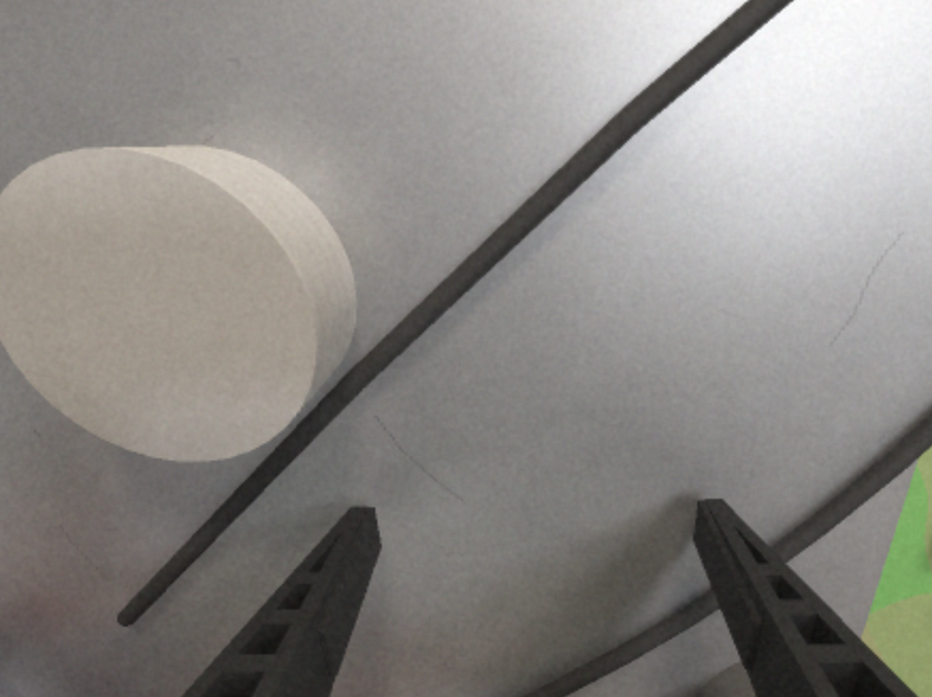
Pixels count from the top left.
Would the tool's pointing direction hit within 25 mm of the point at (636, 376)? No
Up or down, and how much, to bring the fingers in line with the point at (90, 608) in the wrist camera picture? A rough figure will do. Down 34 mm
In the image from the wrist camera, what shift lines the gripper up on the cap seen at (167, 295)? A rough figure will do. Left 58 mm, then up 56 mm
